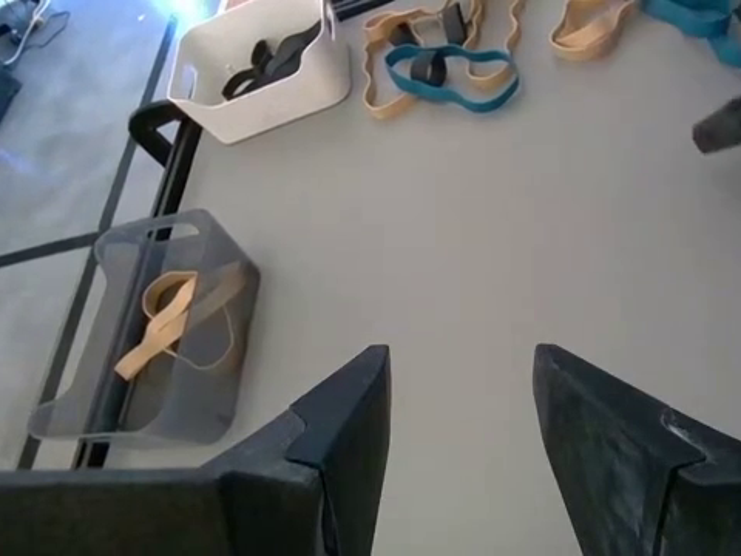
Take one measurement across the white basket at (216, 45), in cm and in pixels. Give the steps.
Real size ~ 20.3 cm
Opposite edges: (170, 98), (335, 36)
Apparent size = sqrt((335 - 170)**2 + (98 - 36)**2) = 176 px
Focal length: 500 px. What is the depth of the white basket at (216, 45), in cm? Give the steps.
Distance from the camera = focal length * real size / apparent size = 500 * 20.3 / 176 = 57.7 cm
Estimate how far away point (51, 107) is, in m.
2.68
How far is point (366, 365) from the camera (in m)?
0.10
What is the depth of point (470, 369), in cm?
37.5
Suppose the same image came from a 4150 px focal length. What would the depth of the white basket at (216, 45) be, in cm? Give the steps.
Distance from the camera = focal length * real size / apparent size = 4150 * 20.3 / 176 = 478.7 cm
